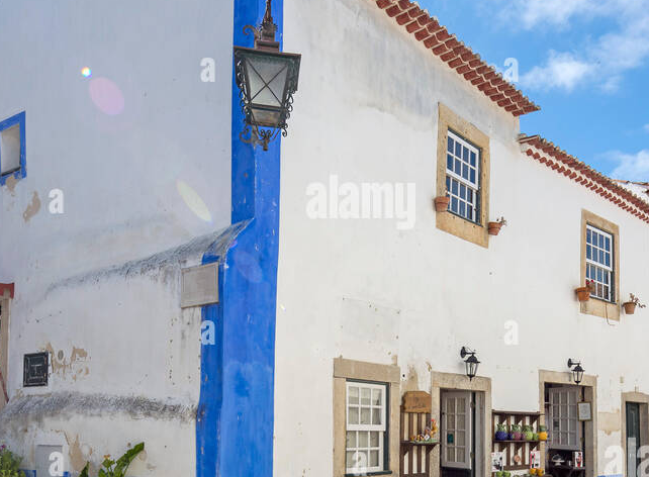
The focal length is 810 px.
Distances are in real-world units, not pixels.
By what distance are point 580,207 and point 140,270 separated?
8282 mm

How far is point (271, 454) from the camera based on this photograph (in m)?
7.43

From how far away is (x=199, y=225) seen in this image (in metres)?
7.98

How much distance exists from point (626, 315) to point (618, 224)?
1.69 meters

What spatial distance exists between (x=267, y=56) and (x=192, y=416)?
3.26 metres

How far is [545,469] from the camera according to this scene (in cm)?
1205

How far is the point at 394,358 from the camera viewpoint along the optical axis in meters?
9.14

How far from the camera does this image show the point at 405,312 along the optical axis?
9408 mm

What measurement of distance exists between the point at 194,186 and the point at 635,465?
10.8 m

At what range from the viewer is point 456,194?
10.8 meters

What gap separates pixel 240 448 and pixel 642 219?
37.0 feet

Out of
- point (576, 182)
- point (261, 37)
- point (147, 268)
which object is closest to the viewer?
point (261, 37)

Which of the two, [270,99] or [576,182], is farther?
[576,182]

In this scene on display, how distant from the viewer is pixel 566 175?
13.4m

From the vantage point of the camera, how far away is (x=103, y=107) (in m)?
9.41

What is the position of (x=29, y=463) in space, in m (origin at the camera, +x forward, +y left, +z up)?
(9.36, 3.35, -2.57)

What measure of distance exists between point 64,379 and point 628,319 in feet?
33.5

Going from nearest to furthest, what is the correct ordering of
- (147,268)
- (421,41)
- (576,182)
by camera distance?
(147,268) → (421,41) → (576,182)

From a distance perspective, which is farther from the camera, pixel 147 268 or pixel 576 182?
pixel 576 182

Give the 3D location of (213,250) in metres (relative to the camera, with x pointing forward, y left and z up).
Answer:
(7.48, 1.01, -0.11)

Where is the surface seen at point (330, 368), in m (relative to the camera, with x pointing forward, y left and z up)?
(8.22, -0.06, -1.32)

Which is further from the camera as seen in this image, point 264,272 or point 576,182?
point 576,182

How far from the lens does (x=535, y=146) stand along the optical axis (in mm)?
12438
